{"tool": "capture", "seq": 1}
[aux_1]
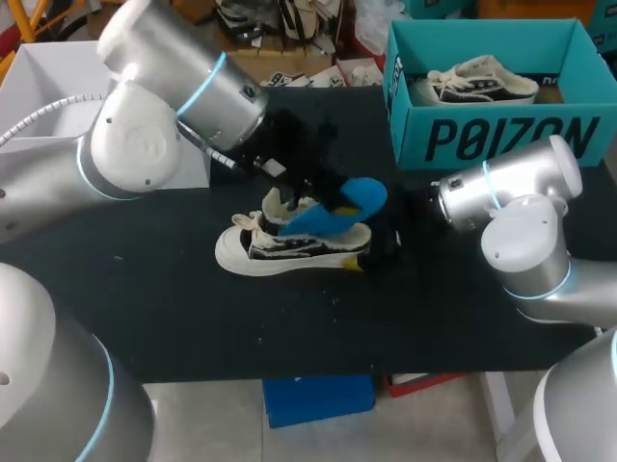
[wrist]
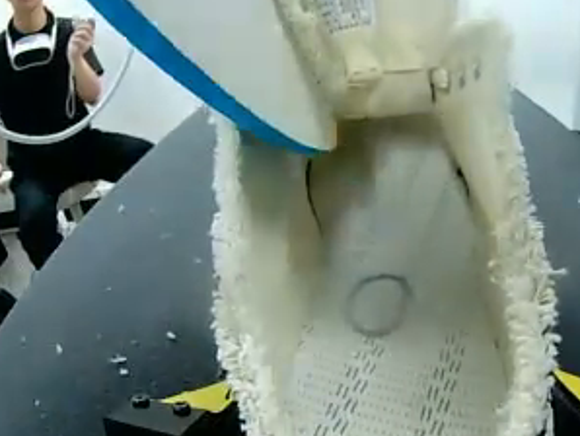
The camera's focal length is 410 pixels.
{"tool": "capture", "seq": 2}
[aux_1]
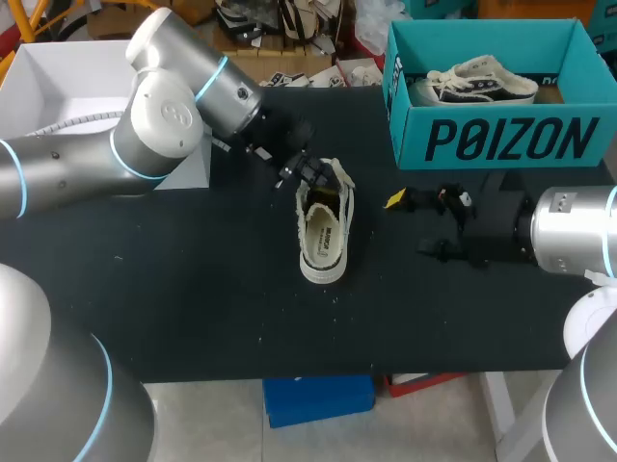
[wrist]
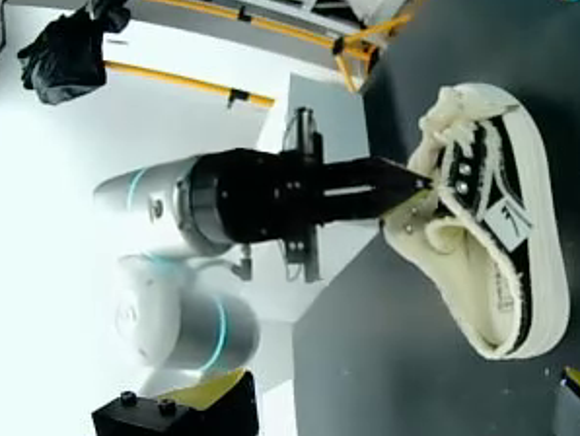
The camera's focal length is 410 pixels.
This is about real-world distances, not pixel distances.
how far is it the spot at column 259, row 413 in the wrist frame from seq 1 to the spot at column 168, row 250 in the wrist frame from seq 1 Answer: Estimated: 152 millimeters.
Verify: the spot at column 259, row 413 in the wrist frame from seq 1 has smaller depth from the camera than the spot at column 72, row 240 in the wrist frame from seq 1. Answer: yes
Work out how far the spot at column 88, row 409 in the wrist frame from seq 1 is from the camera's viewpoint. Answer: Close to 129 millimeters.
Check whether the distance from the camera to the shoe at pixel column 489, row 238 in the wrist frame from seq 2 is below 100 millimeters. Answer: no
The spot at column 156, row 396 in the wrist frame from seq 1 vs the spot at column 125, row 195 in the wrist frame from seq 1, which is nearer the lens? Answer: The closer one is the spot at column 156, row 396 in the wrist frame from seq 1.
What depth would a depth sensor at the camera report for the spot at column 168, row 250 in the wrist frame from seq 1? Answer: The camera is 212 millimeters from the spot at column 168, row 250 in the wrist frame from seq 1.
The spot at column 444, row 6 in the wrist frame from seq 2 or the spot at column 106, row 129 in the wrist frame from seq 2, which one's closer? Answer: That would be the spot at column 444, row 6 in the wrist frame from seq 2.
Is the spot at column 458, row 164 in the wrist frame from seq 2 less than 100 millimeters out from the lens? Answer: no
